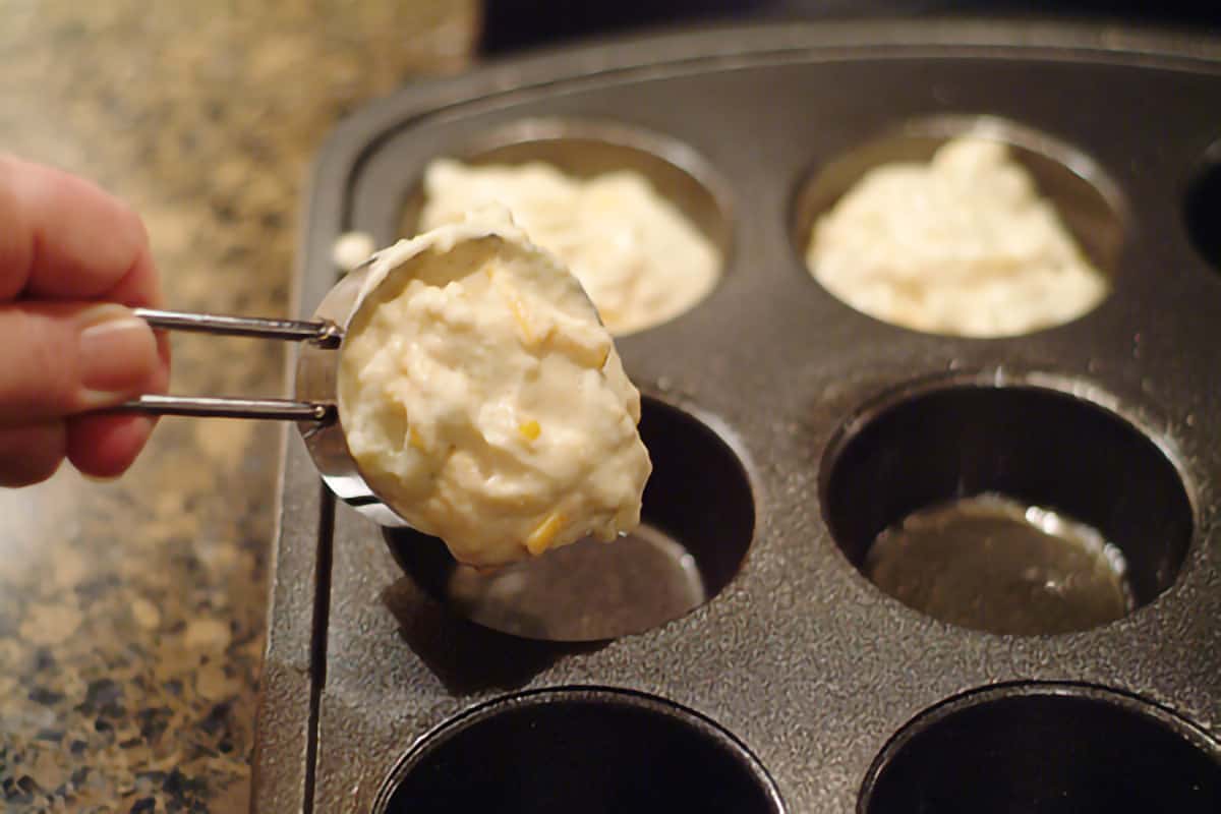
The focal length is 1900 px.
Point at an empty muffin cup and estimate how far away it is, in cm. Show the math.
Position in the image: (1005, 506)
Edge pixels: (825, 476), (1188, 538)
Span in the image = √((1188 - 825)² + (538 - 476)²) = 368 px
True span ≈ 7.2 cm
Depth = focal length × true span / span in the image = 1900 × 7.2 / 368 = 37.2 cm
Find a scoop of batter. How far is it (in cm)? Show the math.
Position in the image: (489, 396)
Edge pixels: (402, 242), (570, 542)
Span in the image = √((570 - 402)² + (542 - 242)²) = 344 px
True span ≈ 5.4 cm
Depth = focal length × true span / span in the image = 1900 × 5.4 / 344 = 29.8 cm
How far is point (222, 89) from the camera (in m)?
0.490
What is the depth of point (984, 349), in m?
0.369
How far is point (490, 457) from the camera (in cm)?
29.6
